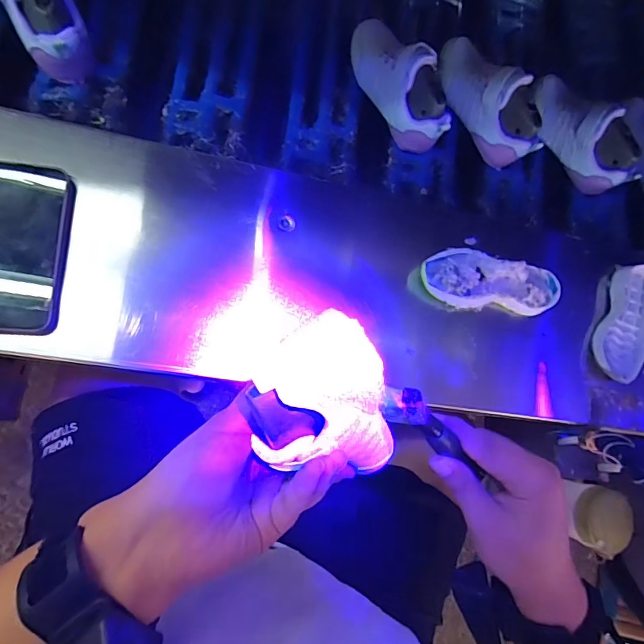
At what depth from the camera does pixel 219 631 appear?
0.932 feet

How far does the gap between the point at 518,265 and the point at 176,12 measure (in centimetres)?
52.5

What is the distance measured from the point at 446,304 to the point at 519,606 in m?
0.29

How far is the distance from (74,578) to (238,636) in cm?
13.3

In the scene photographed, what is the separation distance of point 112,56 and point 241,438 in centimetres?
49.5

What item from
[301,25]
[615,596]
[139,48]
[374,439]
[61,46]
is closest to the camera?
[374,439]

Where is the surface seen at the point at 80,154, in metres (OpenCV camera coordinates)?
(-0.255, -0.177, 0.448)

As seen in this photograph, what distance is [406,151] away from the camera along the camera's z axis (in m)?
0.57

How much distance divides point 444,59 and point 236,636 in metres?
0.69

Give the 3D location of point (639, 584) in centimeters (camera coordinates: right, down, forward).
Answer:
(49.5, 40.9, 66.3)

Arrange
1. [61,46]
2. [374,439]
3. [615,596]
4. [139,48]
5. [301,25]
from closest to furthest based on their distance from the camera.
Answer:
1. [374,439]
2. [61,46]
3. [139,48]
4. [301,25]
5. [615,596]

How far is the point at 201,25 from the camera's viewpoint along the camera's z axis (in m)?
0.54

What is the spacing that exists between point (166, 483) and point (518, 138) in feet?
1.88

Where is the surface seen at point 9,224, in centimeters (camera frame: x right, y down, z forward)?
(-29.5, -9.3, 40.1)

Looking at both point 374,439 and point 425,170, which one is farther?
point 425,170

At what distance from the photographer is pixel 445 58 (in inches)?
23.23

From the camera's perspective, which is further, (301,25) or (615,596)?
(615,596)

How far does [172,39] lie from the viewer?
52.8cm

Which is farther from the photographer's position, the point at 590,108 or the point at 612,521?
the point at 590,108

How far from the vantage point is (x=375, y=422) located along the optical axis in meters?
0.27

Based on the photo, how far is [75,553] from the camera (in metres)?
0.22

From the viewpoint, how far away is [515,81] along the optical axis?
1.756 ft

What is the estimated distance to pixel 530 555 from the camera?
29.4cm
